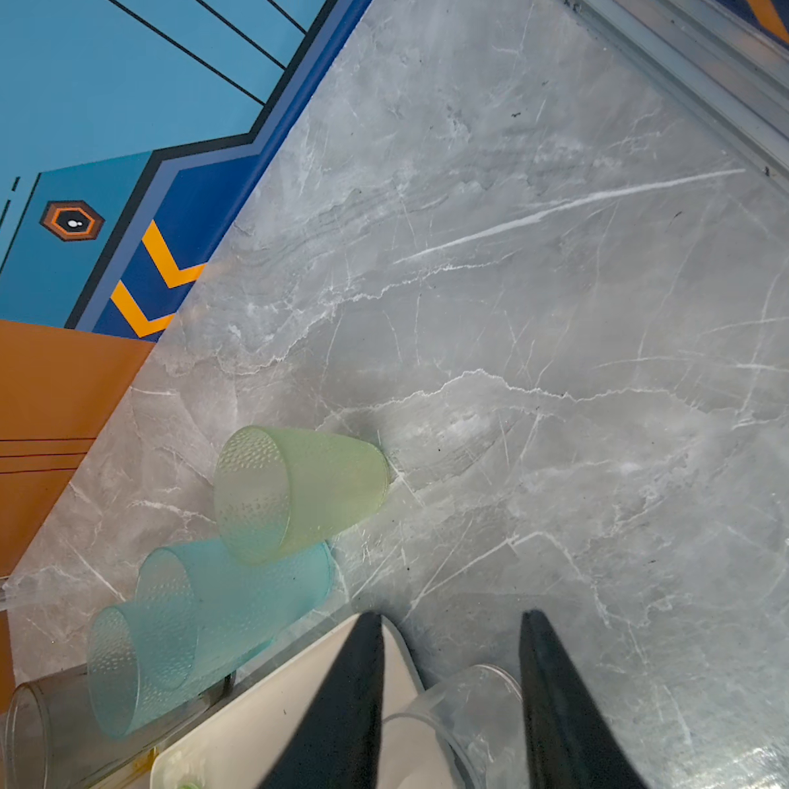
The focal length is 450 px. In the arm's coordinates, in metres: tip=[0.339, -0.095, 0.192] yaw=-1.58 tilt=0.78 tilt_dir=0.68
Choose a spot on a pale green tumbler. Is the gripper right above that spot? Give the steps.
Pale green tumbler: at (299, 482)
Spot straight below the gripper: (627, 508)
Offset right in the image ≈ -0.159 m
Offset up in the image ≈ 0.014 m
Image right, in the arm's axes = (cos(yaw), sin(yaw)) = (cos(-1.58), sin(-1.58)) = (-0.009, -1.000)
Image up, in the arm's axes = (-sin(yaw), cos(yaw)) = (1.000, -0.009)
Move = offset right · image right + offset up · image up = -0.159 · (-0.009, -1.000) + 0.014 · (1.000, -0.009) = (0.015, 0.159) m
Goal = tip + move = (0.339, -0.095) + (0.015, 0.159) = (0.354, 0.064) m
Length of the move = √(0.015² + 0.159²) = 0.160 m
Lined up (within 0.02 m)? 0.160 ≥ 0.02, so no
